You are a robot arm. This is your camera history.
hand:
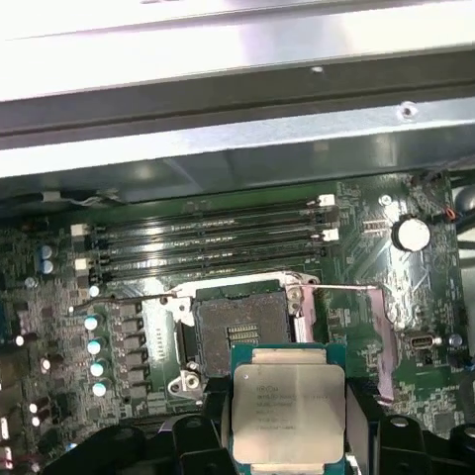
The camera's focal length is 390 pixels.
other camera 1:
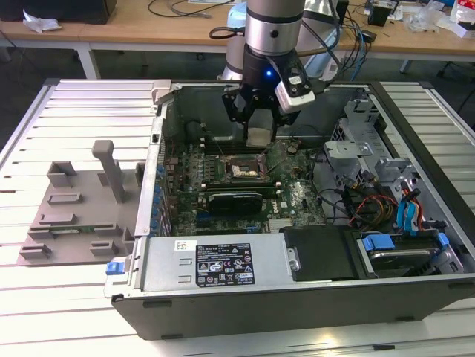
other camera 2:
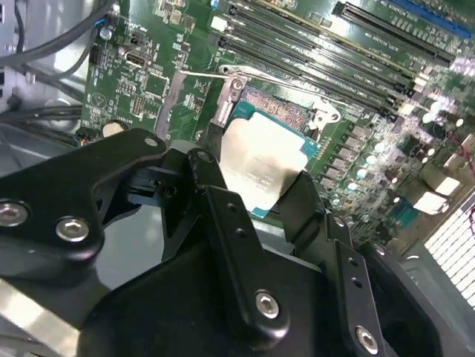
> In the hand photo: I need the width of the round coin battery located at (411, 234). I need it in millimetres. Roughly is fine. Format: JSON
{"result_mm": 24}
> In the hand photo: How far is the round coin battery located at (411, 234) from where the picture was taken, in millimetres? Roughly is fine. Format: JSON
{"result_mm": 246}
